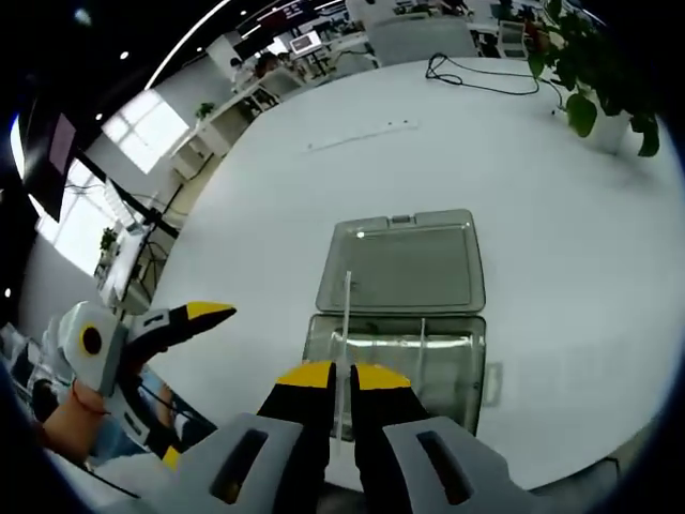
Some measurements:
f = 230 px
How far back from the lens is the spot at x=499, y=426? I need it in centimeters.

It's about 13.0 cm away.

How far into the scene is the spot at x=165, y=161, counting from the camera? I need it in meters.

The depth is 3.323 m.

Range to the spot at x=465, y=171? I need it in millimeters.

I'd estimate 279 mm.

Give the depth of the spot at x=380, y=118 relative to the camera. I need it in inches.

17.3 in or so.

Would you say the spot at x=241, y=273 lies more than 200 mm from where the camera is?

Yes

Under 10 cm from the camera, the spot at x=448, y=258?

No

